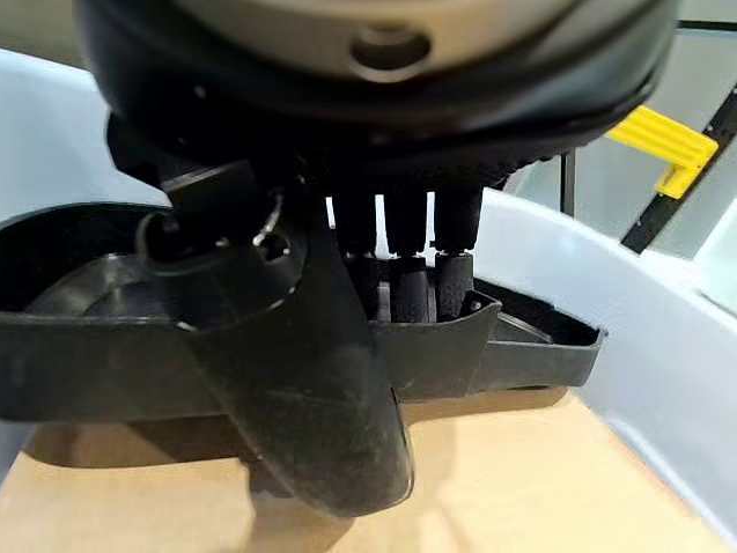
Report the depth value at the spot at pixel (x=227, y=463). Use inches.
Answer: 4.1 in.
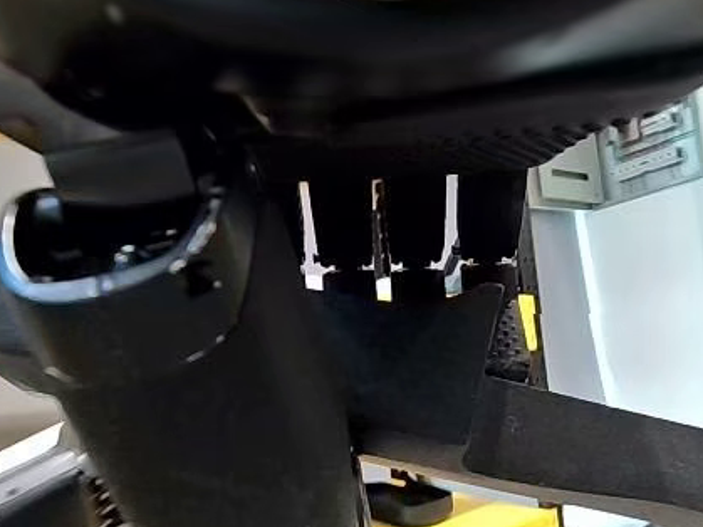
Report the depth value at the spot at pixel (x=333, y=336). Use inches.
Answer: 3.6 in.
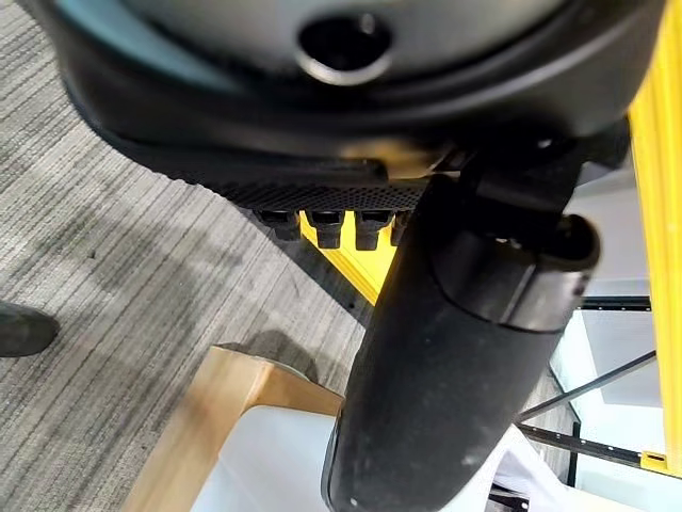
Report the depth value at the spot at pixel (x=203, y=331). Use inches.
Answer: 20.0 in.
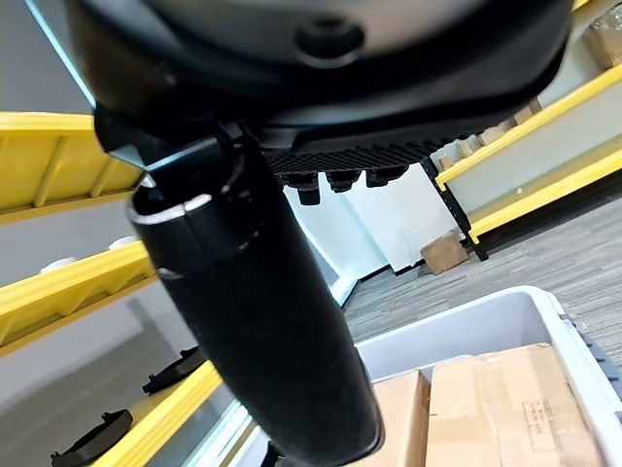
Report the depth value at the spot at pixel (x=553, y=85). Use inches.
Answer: 55.4 in.
